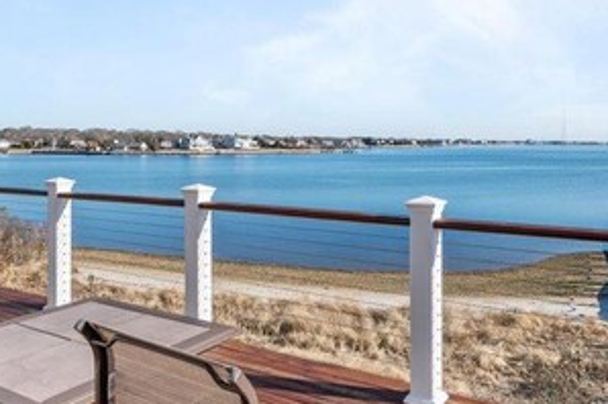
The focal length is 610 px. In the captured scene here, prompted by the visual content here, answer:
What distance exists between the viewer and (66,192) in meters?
4.95

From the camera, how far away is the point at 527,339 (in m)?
10.4

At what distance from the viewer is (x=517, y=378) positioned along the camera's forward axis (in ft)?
27.5

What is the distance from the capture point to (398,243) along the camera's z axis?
2719cm

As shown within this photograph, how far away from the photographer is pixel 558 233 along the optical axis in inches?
111

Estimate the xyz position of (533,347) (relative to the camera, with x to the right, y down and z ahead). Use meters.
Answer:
(3.61, 2.23, 9.86)

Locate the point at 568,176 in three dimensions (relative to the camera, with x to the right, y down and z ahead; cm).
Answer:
(2421, -253, 5567)

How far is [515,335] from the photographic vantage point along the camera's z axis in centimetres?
1052

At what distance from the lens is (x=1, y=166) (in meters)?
51.3

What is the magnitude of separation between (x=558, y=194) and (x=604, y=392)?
3340cm

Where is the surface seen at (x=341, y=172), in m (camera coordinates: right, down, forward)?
(3.51, -2.89, 55.38)

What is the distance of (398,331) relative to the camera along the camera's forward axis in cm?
965

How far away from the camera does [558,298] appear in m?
15.4
